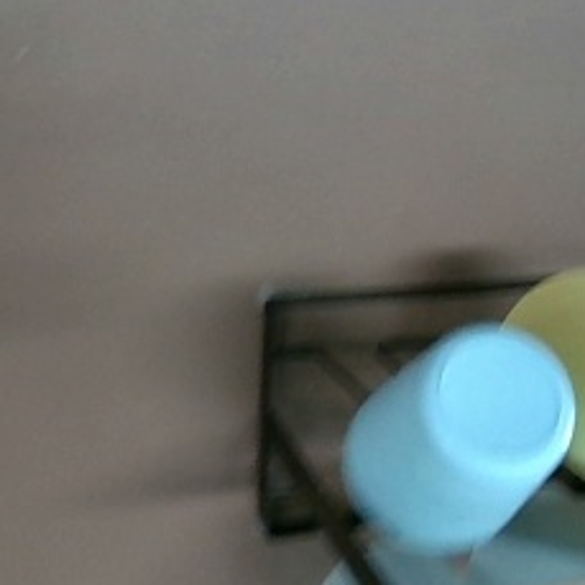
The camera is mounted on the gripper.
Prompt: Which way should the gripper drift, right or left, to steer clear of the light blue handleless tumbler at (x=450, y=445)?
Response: left

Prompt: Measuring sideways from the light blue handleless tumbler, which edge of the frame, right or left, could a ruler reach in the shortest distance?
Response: right

